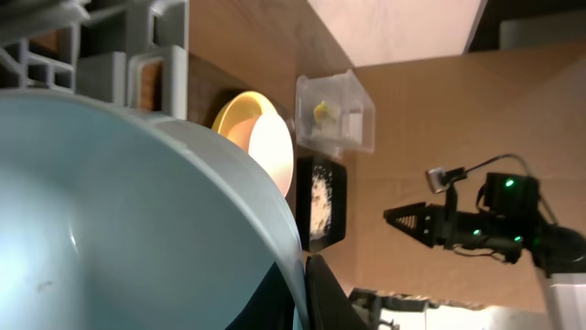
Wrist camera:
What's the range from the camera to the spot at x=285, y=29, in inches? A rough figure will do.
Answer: Close to 21 in.
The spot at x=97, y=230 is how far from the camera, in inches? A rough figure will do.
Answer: The depth is 5 in.
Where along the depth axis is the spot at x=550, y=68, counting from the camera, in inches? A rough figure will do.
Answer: Close to 35 in.
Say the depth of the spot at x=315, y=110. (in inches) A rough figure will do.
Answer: It's roughly 24 in from the lens.
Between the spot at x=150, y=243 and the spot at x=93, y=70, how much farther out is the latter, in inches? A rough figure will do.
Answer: 3 in more distance.
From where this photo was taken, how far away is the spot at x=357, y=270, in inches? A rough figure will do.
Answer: Roughly 43 in from the viewpoint.
